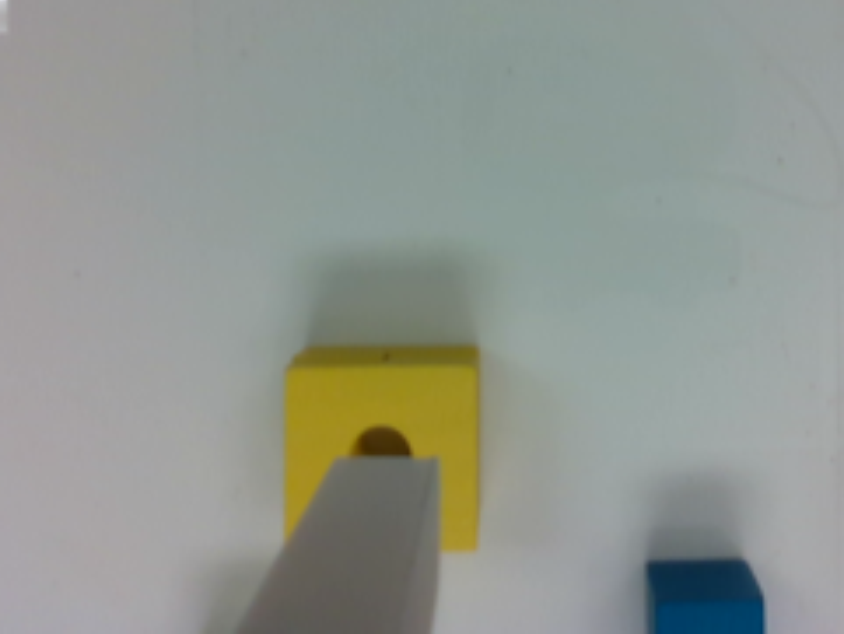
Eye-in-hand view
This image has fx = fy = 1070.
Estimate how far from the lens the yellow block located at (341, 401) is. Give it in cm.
27.8 centimeters

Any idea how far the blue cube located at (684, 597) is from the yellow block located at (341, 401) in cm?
10.4 centimeters

